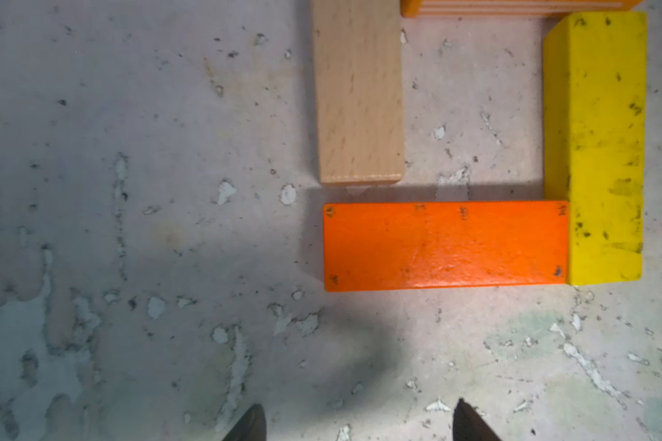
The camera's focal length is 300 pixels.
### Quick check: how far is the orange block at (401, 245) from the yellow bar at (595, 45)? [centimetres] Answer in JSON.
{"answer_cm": 9.5}

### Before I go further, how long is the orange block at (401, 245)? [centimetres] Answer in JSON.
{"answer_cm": 8.9}

